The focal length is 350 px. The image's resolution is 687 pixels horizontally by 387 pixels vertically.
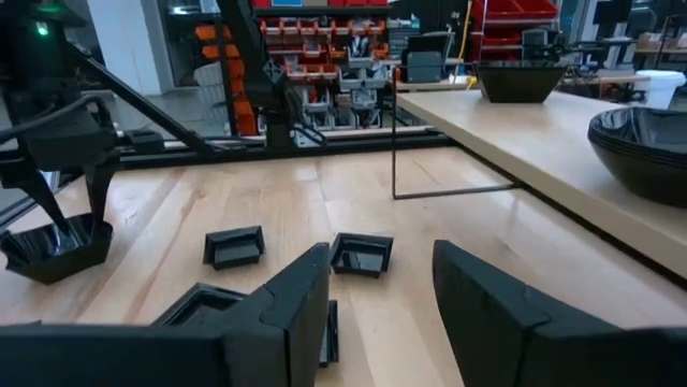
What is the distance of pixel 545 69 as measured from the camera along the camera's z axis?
35.2 cm

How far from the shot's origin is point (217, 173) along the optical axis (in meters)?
0.656

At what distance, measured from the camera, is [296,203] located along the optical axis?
53.0 centimetres

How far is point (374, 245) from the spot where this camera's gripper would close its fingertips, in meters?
0.289

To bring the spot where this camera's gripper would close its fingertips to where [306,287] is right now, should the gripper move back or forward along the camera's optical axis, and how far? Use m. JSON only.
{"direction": "back", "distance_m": 0.034}

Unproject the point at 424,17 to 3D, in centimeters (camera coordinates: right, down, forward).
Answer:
(77.9, -172.5, 339.0)

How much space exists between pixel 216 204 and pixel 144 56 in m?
4.153

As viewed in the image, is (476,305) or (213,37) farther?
(213,37)

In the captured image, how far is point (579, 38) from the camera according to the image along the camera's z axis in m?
3.821

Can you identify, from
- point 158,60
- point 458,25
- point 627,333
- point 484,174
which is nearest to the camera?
point 627,333

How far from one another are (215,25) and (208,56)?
223 mm

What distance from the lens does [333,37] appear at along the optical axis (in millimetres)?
2086

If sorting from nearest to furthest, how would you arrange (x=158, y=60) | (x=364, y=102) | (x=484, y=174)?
1. (x=484, y=174)
2. (x=364, y=102)
3. (x=158, y=60)

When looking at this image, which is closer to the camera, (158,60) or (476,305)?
(476,305)

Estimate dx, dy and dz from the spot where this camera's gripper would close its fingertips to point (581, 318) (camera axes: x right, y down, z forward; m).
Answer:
(0.032, 0.003, -0.047)

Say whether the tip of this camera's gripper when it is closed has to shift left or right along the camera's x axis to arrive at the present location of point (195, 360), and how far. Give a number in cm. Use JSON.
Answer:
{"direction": "left", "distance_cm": 2.6}

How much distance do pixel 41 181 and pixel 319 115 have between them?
2020mm

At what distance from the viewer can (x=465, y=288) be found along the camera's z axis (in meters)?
0.083

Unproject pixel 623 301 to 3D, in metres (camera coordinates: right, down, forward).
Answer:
(0.262, 0.099, 0.327)

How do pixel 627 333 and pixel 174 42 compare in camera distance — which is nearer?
pixel 627 333

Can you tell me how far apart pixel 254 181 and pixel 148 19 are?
165.00 inches

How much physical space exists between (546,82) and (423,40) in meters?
2.217

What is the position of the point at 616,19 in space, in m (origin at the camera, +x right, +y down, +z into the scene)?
(2.799, -1.807, 3.584)

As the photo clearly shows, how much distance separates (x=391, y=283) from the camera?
35.7cm

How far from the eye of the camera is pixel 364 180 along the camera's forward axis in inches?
24.08

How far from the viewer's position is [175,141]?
0.776 meters

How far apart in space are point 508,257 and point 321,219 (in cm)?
23.7
